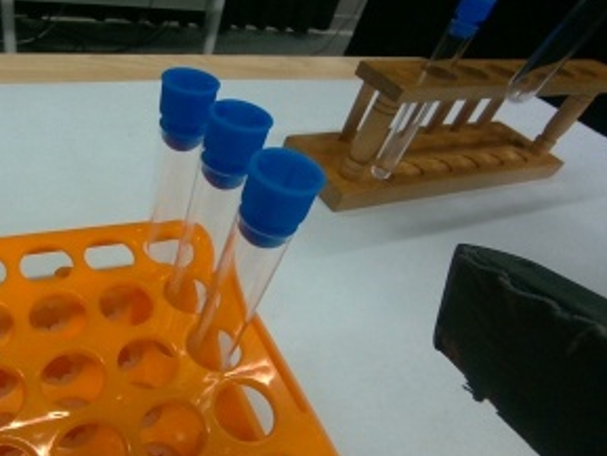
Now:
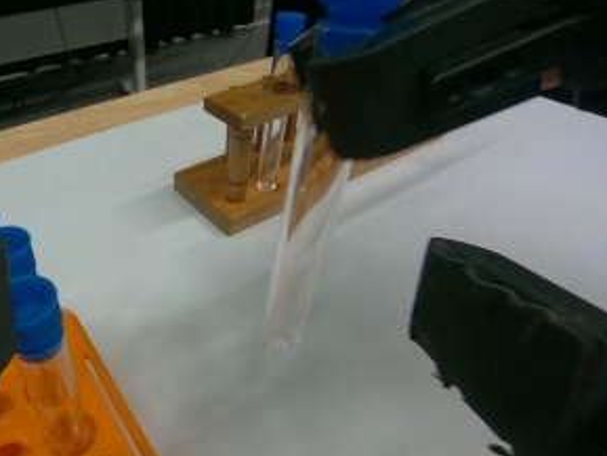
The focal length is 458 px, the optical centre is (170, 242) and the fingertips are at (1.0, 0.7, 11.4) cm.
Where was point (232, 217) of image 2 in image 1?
[343, 193]
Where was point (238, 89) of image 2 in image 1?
[393, 63]
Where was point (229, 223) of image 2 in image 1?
[339, 199]
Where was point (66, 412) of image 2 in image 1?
[213, 324]
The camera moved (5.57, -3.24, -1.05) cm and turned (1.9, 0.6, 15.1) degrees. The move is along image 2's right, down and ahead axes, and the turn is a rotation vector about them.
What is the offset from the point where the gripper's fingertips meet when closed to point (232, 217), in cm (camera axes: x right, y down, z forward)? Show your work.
Same point in image 1: (343, 193)
Lens distortion: small
With the camera's turn undone = (343, 193) rotated by (-1.9, -0.6, -15.1) degrees = (320, 166)
Shift in x = 320 − 232 = 88 px
Pixels from centre = 320 − 170 = 150 px
Depth = (focal length × move right − pixels from centre × move ahead) ÷ shift = (458 × 5.57 − 150 × (-1.05)) ÷ 88 = (2551.06 − (-157.5)) ÷ 88 = 2708.56 ÷ 88 = 30.8 cm
Right of the camera = (x − centre x) × depth ÷ focal length = (232 − 170) × 30.8 ÷ 458 = 4.2 cm
Down from the camera = (y − centre y) × depth ÷ focal length = (217 − 242) × 30.8 ÷ 458 = -1.7 cm
Offset = (right, down, depth) − fingertips = (4.2, -1.7, 30.8) − (1.0, 0.7, 11.4) = (3.2, -2.4, 19.4) cm
Would closing now pinch that exact spot? no
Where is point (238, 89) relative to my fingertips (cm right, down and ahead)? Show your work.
Same point in image 1: (393, 63)
Lens distortion: small
With the camera's turn undone = (393, 63) rotated by (-1.9, -0.6, -15.1) degrees = (333, 31)
Shift in x = 333 − 238 = 95 px
Pixels from centre = 333 − 170 = 163 px
Depth = (focal length × move right − pixels from centre × move ahead) ÷ shift = (458 × 5.57 − 163 × (-1.05)) ÷ 95 = (2551.06 − (-171.15)) ÷ 95 = 2722.21 ÷ 95 = 28.7 cm
Right of the camera = (x − centre x) × depth ÷ focal length = (238 − 170) × 28.7 ÷ 458 = 4.3 cm
Down from the camera = (y − centre y) × depth ÷ focal length = (89 − 242) × 28.7 ÷ 458 = -9.6 cm
Offset = (right, down, depth) − fingertips = (4.3, -9.6, 28.7) − (1.0, 0.7, 11.4) = (3.3, -10.3, 17.3) cm
Would closing now pinch that exact spot? no
